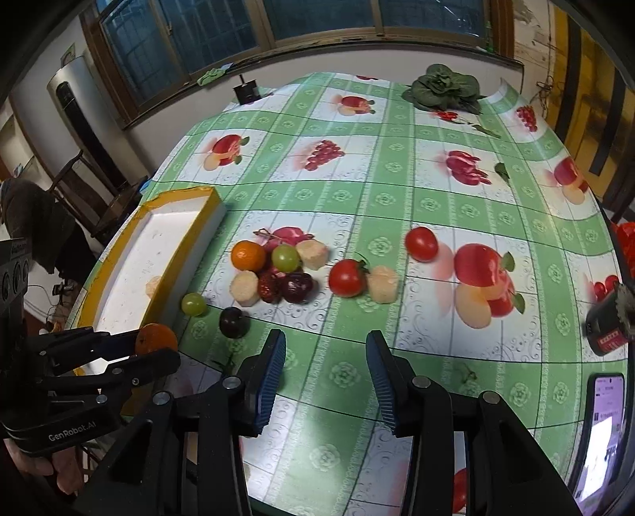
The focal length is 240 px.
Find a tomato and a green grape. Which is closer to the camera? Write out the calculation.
Tomato: pixel (347, 276), depth ≈ 19.0 cm
Green grape: pixel (285, 258), depth ≈ 22.2 cm
Comparison: 19.0 < 22.2
Answer: tomato
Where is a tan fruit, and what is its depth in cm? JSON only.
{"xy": [472, 309], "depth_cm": 18.1}
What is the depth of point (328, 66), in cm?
92.6
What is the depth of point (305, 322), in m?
0.206
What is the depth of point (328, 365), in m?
0.182
